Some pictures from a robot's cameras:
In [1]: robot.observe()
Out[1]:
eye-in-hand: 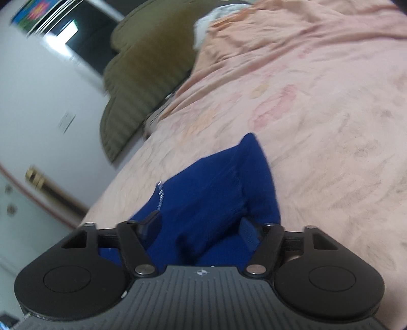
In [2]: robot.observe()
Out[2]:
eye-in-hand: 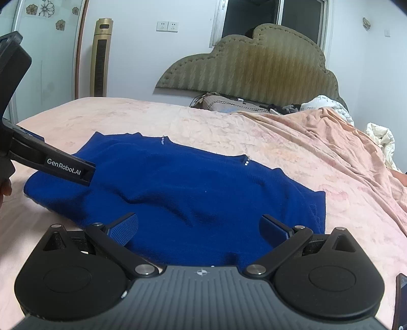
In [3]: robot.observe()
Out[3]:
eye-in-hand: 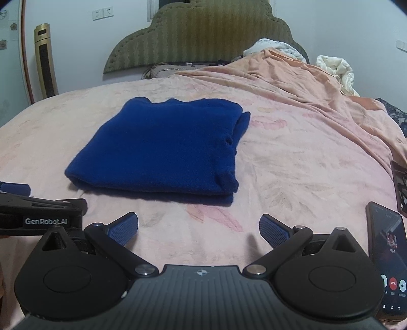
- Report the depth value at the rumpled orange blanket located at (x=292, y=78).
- around 23.5 inches
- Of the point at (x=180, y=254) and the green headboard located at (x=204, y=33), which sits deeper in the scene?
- the green headboard located at (x=204, y=33)
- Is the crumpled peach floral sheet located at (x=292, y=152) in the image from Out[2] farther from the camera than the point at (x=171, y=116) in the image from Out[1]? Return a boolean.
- false
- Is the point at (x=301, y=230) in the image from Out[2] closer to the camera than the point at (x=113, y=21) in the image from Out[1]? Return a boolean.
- true
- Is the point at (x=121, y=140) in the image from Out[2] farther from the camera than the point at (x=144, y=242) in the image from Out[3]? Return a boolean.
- true
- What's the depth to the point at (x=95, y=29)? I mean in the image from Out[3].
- around 39.5 inches
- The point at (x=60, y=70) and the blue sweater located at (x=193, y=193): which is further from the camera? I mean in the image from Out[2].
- the point at (x=60, y=70)
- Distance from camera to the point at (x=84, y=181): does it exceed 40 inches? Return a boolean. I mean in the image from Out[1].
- true
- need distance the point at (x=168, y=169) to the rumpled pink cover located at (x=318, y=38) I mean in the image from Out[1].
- around 14.2 inches
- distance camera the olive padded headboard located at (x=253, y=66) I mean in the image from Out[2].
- around 54.1 inches
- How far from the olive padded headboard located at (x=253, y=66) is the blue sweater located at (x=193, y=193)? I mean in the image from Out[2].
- around 59.7 inches
